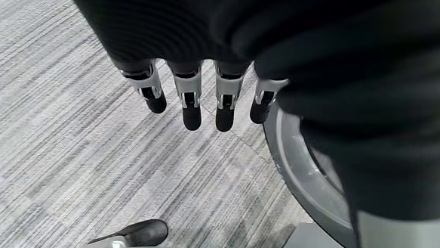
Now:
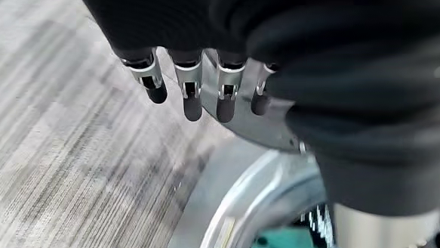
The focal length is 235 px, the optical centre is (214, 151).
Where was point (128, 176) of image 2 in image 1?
[205, 246]
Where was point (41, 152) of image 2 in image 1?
[139, 212]
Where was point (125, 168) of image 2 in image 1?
[204, 238]
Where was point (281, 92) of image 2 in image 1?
on the gripper
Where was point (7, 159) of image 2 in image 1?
[113, 216]
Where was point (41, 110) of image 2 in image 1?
[146, 176]
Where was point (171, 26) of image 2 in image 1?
on the gripper
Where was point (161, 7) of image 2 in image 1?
on the gripper
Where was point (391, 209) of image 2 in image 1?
on the gripper
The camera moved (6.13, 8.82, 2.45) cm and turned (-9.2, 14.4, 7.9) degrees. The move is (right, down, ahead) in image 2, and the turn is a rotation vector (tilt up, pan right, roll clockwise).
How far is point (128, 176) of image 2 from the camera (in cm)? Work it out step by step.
Same point in image 1: (205, 246)
Lens distortion: small
Corrected for the turn = (205, 246) rotated by (9.2, -14.4, -7.9) degrees = (157, 211)
Parallax in y = 211 - 176 = 35 px
Pixels from centre = 211 - 151 = 60 px
Depth = (focal length · move down - pixels from centre · move ahead) / parallax = (235 · 8.82 - 60 · 2.45) / 35 = (2072.7 - 147) / 35 = 1925.7 / 35 = 55.0 cm
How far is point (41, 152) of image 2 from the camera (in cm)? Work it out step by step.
Same point in image 1: (139, 212)
Lens distortion: small
Corrected for the turn = (139, 212) rotated by (9.2, -14.4, -7.9) degrees = (78, 192)
Parallax in y = 192 - 152 = 40 px
Pixels from centre = 192 - 151 = 41 px
Depth = (focal length · move down - pixels from centre · move ahead) / parallax = (235 · 8.82 - 41 · 2.45) / 40 = (2072.7 - 100.45) / 40 = 1972.25 / 40 = 49.3 cm
